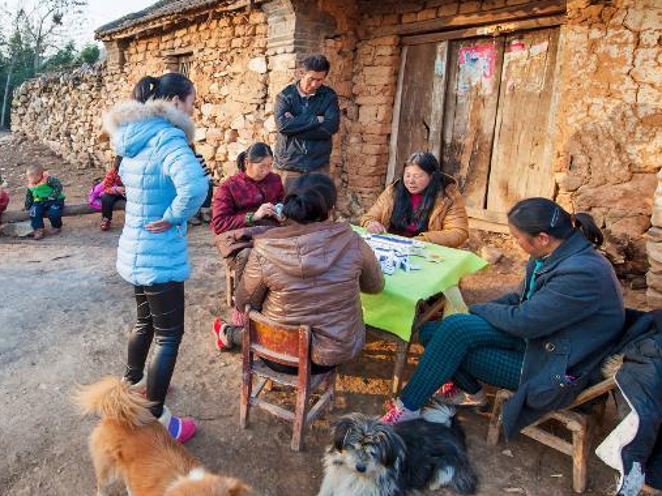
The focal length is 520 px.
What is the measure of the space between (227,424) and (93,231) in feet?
16.6

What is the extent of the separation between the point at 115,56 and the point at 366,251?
9822mm

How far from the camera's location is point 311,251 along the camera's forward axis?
242cm

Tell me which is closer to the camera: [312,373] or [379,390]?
[312,373]

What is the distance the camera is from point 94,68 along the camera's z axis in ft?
39.0

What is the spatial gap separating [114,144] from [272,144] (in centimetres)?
465

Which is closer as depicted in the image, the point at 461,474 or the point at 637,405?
the point at 637,405

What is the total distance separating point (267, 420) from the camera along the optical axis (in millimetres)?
3000

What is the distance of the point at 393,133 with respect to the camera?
703 centimetres

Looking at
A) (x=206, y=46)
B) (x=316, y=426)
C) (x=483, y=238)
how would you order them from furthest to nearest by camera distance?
1. (x=206, y=46)
2. (x=483, y=238)
3. (x=316, y=426)

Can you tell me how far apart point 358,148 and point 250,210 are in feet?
11.5

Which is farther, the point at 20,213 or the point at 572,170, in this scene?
the point at 20,213

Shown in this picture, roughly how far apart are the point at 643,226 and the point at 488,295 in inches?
58.7

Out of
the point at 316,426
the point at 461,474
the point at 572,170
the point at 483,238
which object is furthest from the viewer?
the point at 483,238

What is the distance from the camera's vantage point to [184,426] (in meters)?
2.79

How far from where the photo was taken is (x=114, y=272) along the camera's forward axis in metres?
5.36

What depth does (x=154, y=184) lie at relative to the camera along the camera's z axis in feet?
7.98

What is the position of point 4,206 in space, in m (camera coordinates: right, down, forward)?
(-4.17, -0.53, 6.63)

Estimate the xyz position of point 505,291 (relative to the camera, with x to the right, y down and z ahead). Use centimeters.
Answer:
(172, 43, 516)

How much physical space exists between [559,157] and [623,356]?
3486 mm

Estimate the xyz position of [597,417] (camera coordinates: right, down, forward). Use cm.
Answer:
(133, 84, 263)

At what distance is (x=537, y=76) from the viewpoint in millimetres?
5721

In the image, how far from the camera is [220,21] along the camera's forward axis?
7710 mm
